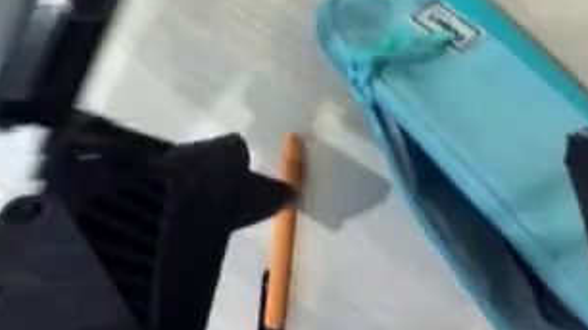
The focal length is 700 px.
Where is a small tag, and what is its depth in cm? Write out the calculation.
Position in the image: (439, 20)
Edge pixels: (422, 8), (473, 43)
Apparent size = sqrt((473 - 422)^2 + (43 - 8)^2) = 62 px
Actual size: about 2.9 cm
Depth = focal length * actual size / apparent size = 700 * 2.9 / 62 = 32.7 cm
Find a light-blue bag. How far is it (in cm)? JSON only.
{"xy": [477, 106], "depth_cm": 29.6}
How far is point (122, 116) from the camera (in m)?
0.462
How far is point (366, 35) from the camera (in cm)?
30.8
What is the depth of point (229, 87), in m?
0.435
